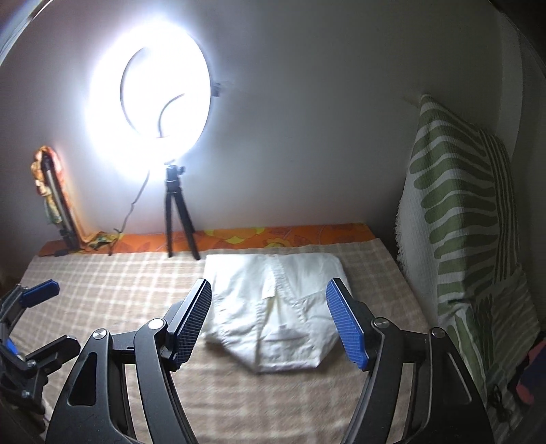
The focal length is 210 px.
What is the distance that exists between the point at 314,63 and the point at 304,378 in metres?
0.55

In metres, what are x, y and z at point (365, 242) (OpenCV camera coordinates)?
(0.245, 0.041, 0.493)

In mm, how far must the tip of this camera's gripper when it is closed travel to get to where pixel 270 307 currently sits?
217

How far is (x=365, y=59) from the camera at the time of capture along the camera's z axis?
0.977 feet

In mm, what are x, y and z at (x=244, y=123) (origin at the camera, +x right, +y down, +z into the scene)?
(-49, -203, 375)

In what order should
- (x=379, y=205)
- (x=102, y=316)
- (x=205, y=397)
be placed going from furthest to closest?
(x=379, y=205), (x=102, y=316), (x=205, y=397)

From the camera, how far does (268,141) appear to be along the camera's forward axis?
1.326 ft

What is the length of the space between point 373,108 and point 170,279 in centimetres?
57.6

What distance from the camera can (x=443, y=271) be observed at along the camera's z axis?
0.34 metres

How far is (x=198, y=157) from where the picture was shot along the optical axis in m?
0.41

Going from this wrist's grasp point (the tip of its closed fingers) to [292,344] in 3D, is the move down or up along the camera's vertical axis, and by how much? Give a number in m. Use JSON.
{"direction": "down", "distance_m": 0.140}

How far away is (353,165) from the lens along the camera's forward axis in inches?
17.79

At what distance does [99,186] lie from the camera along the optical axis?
1.311ft

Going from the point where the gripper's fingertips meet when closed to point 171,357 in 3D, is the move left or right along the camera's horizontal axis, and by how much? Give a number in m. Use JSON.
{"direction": "left", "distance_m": 0.036}

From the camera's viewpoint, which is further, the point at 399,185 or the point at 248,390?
the point at 399,185

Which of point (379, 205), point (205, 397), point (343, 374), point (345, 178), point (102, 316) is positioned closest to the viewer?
point (205, 397)

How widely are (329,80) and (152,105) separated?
0.34 m

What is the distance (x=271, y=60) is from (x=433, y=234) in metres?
0.51

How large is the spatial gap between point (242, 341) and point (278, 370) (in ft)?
0.23

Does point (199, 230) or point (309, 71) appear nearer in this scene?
point (309, 71)

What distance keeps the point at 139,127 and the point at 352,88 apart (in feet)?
1.43

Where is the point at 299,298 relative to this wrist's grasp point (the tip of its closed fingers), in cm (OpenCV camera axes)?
(4.9, 8.3, 20.3)

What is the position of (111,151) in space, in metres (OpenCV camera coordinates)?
(-0.358, -0.172, 0.355)

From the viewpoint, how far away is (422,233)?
0.40 m

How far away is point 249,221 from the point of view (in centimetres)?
52.3

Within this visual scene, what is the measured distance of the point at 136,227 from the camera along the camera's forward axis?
0.49m

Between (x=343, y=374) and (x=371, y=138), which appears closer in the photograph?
(x=343, y=374)
